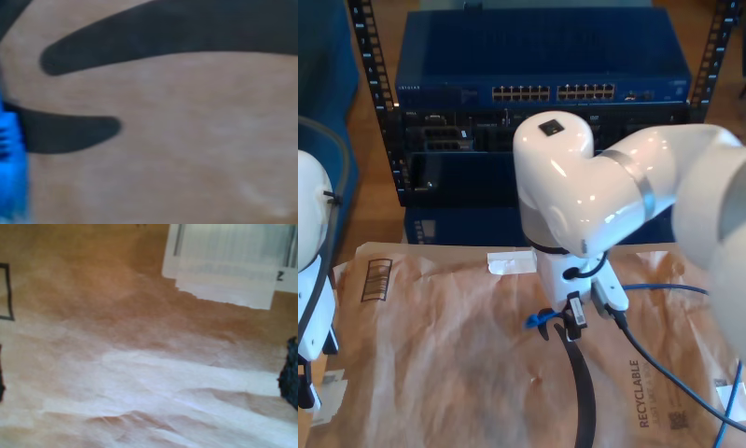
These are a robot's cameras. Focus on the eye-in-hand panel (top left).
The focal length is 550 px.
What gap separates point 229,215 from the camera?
6.72 inches

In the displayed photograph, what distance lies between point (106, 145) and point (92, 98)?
15 millimetres

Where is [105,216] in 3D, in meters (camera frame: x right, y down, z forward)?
(-0.014, 0.032, 0.171)

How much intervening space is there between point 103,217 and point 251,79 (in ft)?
0.203

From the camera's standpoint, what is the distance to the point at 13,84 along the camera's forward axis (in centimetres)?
15.7

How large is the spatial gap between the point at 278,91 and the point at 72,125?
0.060 meters

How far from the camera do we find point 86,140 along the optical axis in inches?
6.42

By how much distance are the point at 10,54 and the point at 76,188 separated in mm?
44

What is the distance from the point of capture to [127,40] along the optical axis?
15.3 centimetres

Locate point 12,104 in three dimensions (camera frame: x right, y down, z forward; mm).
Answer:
(-39, -2, 160)

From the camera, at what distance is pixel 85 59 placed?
15.5 cm

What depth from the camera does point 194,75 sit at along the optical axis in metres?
0.157

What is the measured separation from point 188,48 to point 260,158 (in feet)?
0.131

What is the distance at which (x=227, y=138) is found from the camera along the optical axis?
0.163m

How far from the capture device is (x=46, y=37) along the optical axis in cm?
15.3

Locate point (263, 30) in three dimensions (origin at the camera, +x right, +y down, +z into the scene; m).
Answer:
(0.031, -0.022, 0.152)

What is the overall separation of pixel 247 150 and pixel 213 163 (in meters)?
0.011

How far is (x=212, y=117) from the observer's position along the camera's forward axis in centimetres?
16.1
